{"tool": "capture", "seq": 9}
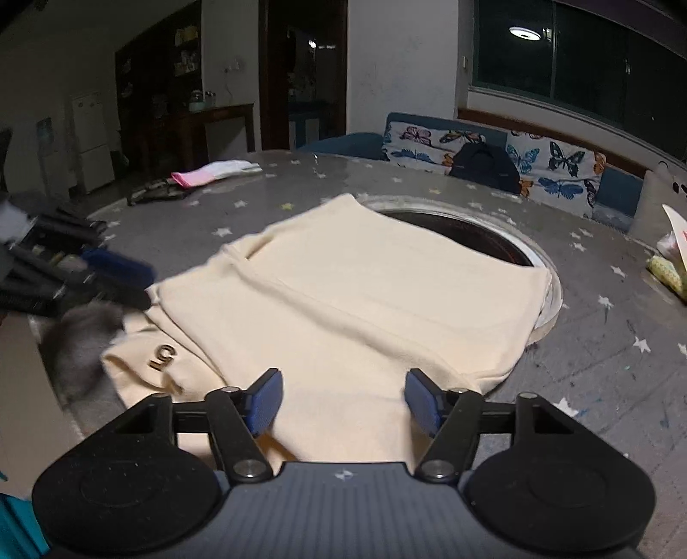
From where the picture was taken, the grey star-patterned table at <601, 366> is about 19.2 centimeters away.
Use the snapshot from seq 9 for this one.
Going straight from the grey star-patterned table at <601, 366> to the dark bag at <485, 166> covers 146.9 centimeters.
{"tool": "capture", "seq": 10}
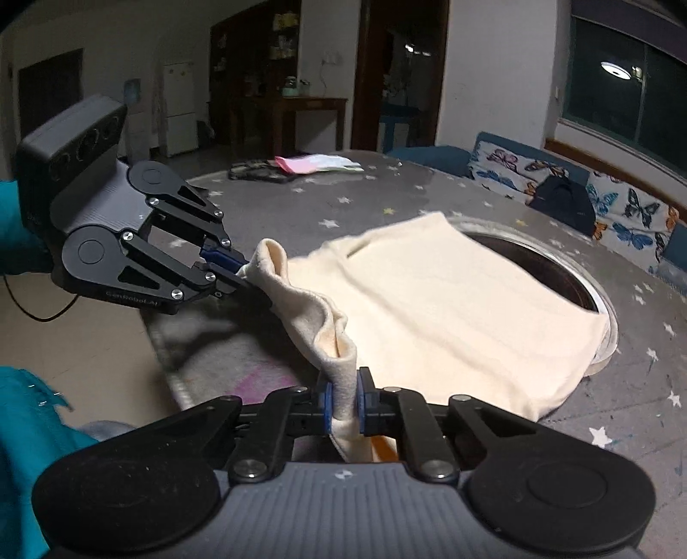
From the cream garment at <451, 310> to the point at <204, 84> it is 504.2 centimeters.
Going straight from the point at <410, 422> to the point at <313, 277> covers 21.9 centimeters.
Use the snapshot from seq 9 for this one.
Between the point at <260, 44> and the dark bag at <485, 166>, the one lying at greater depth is the point at <260, 44>.
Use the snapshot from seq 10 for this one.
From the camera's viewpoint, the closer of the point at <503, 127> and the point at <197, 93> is the point at <503, 127>.
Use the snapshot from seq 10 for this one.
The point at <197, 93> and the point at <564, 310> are 503.6 centimeters apart.
